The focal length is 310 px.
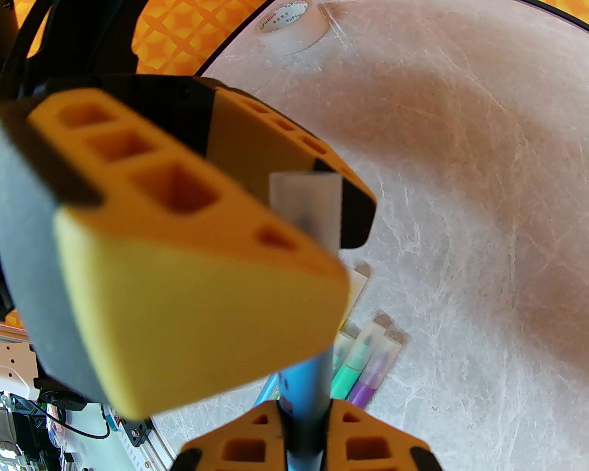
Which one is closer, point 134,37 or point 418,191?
point 418,191

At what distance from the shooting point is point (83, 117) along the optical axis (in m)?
0.039

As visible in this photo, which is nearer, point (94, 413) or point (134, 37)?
point (134, 37)

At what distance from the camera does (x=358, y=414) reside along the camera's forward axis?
0.256 feet

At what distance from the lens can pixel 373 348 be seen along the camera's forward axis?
0.197 m

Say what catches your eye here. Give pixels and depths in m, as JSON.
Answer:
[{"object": "tape roll", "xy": [295, 27], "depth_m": 0.300}, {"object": "blue pen", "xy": [306, 381], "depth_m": 0.072}]

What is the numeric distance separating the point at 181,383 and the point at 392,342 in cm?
18.4

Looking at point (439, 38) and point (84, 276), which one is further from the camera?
point (439, 38)

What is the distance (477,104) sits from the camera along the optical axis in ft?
0.672

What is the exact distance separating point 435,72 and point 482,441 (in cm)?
31.1

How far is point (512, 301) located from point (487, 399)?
6.7 cm

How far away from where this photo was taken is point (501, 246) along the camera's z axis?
0.580 ft

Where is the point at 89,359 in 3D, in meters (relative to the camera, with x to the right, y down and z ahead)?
(-0.027, 0.014, 0.031)

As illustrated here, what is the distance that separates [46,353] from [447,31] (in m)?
0.382

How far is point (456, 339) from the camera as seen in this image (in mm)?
180

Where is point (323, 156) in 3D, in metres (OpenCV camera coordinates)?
(0.008, -0.027, 0.085)

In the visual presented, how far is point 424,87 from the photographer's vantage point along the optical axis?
0.770 ft

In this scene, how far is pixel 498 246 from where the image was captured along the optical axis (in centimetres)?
17.8
